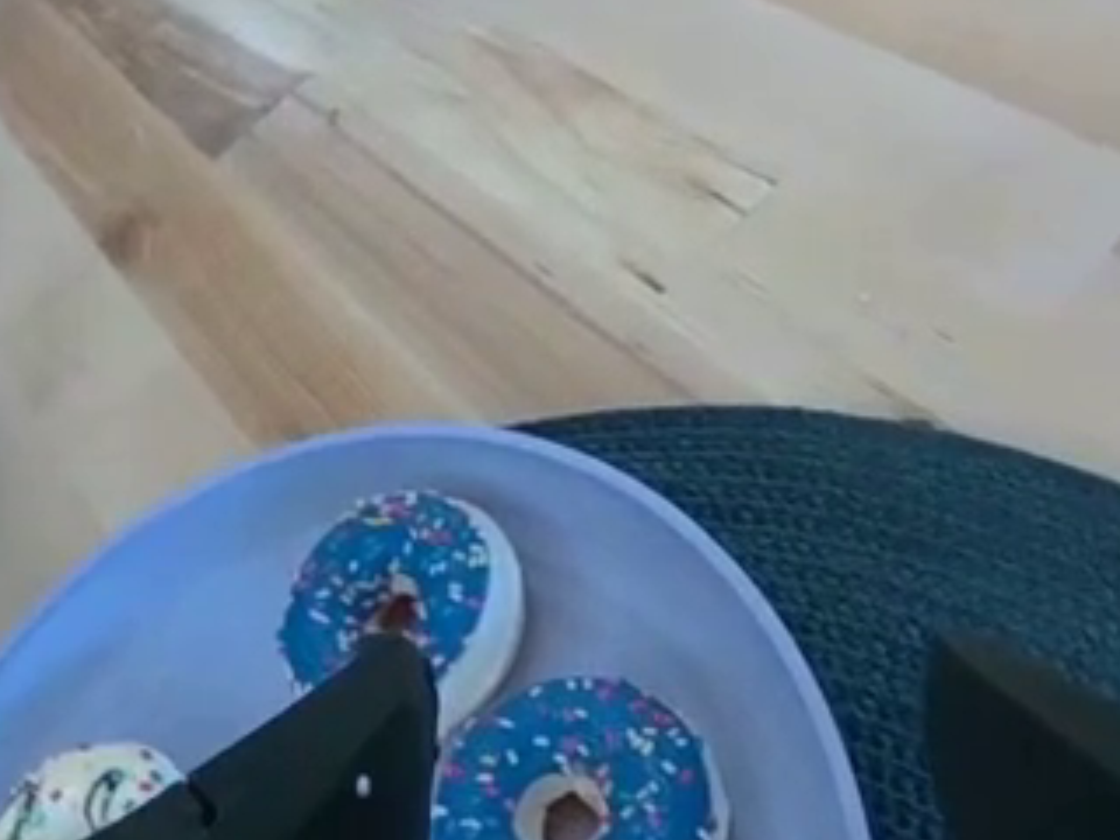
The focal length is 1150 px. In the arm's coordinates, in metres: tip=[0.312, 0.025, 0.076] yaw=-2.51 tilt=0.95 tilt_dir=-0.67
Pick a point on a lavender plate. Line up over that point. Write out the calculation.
Lavender plate: at (138, 663)
Where the gripper would land: (809, 836)
Gap right in the picture: about -0.139 m
Gap up in the picture: about 0.049 m
Picture right, in the arm's axes = (cos(yaw), sin(yaw)) = (cos(-2.51), sin(-2.51)) = (-0.807, -0.590)
Picture up, in the arm's axes = (-sin(yaw), cos(yaw)) = (0.590, -0.807)
Move = gap right * picture right + gap up * picture up = -0.139 * (-0.807, -0.590) + 0.049 * (0.590, -0.807) = (0.141, 0.042) m
Goal = tip + move = (0.312, 0.025) + (0.141, 0.042) = (0.453, 0.067) m
Length of the move = sqrt(0.141^2 + 0.042^2) = 0.147 m
Already lined up (within 0.02 m)? 0.147 >= 0.02, so no
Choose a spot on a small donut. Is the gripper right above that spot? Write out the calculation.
Small donut: at (99, 778)
Where the gripper would land: (809, 836)
Gap right in the picture: about -0.132 m
Gap up in the picture: about 0.021 m
Picture right, in the arm's axes = (cos(yaw), sin(yaw)) = (cos(-2.51), sin(-2.51)) = (-0.807, -0.590)
Picture up, in the arm's axes = (-sin(yaw), cos(yaw)) = (0.590, -0.807)
Move = gap right * picture right + gap up * picture up = -0.132 * (-0.807, -0.590) + 0.021 * (0.590, -0.807) = (0.119, 0.061) m
Goal = tip + move = (0.312, 0.025) + (0.119, 0.061) = (0.431, 0.086) m
Length of the move = sqrt(0.119^2 + 0.061^2) = 0.134 m
Lined up (within 0.02 m)? 0.134 >= 0.02, so no
